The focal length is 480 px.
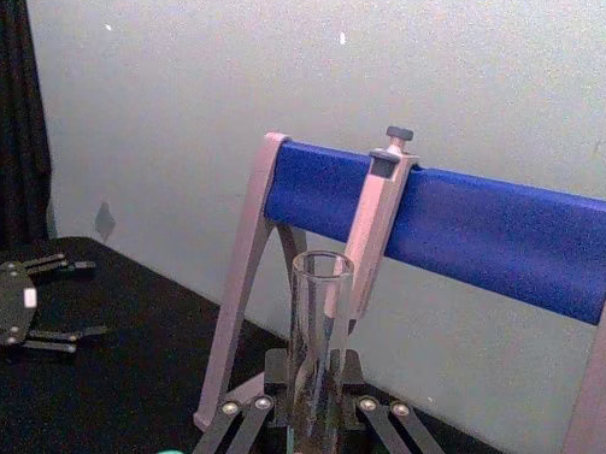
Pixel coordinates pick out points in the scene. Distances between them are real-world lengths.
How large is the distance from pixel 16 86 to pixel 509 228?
3.001 ft

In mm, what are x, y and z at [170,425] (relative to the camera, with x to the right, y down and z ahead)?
(-125, 188, 448)

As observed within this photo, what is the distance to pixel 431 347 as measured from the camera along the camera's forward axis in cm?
48.0

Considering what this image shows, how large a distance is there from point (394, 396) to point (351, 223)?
0.251m

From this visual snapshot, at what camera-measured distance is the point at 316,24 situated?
1.575ft

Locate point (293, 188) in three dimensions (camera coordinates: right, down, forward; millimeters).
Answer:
(-8, -32, 398)

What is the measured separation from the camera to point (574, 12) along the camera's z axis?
1.122 feet

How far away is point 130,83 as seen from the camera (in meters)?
0.705

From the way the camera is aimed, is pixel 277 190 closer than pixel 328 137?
Yes

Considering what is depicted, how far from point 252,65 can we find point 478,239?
35.6 centimetres

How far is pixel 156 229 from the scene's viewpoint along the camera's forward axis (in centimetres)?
75.1

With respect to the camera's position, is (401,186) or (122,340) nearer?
(401,186)

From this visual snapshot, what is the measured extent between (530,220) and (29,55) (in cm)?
93.1

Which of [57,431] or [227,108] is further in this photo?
[227,108]

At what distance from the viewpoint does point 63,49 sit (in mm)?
806

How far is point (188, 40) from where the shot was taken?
1.981 ft

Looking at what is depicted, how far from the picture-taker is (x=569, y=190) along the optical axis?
37.1cm
